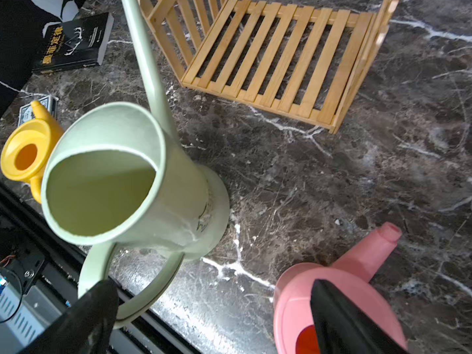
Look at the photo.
<question>what's the forward distance to the pink can at (362,295) from the fingertips along the approach axis
Roughly is fine.</question>
<answer>2 inches</answer>
<question>Side offset from my fingertips to the pink can at (362,295)?
A. left 5 inches B. right 5 inches</question>
<answer>B.</answer>
<question>Up or down, and how much, to bring the fingers in line with the pink can at (362,295) in the wrist camera picture?
A. down 3 inches B. up 3 inches</question>
<answer>A.</answer>
